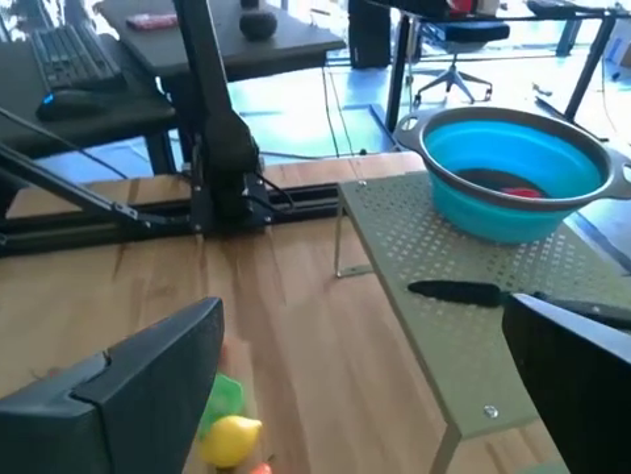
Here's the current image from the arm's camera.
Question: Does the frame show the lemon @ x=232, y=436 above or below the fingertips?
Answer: The lemon @ x=232, y=436 appears below the fingertips in the frame.

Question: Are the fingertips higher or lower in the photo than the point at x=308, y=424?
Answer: In the photo, the fingertips appear higher than the point at x=308, y=424.

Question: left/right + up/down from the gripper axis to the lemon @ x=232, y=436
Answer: Go 0.11 metres left and 0.26 metres down.

